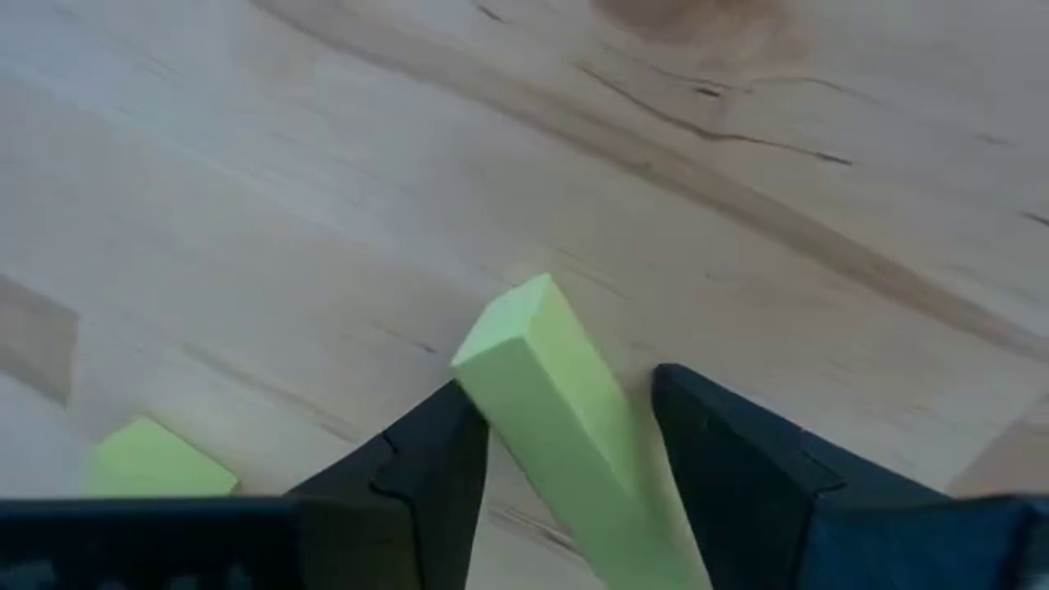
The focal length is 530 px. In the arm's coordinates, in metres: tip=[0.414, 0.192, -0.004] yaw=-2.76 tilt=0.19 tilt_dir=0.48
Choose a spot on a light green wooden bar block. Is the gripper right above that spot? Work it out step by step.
Light green wooden bar block: pixel (564, 417)
Where the gripper would land: (586, 386)
Offset right in the image ≈ -0.001 m
Offset up in the image ≈ 0.007 m (measured parallel to the ground, though from here the point appears below the landing spot)
Image right, in the arm's axes = (cos(yaw), sin(yaw)) = (cos(-2.76), sin(-2.76)) = (-0.928, -0.372)
Image up, in the arm's axes = (-sin(yaw), cos(yaw)) = (0.372, -0.928)
Move = offset right × image right + offset up × image up = -0.001 × (-0.928, -0.372) + 0.007 × (0.372, -0.928) = (0.004, -0.006) m
Target = tip + move = (0.414, 0.192) + (0.004, -0.006) = (0.418, 0.186) m
Length of the move = √(0.004² + (-0.006)²) = 0.007 m
Lined up (within 0.02 m)? 0.007 < 0.02, so yes
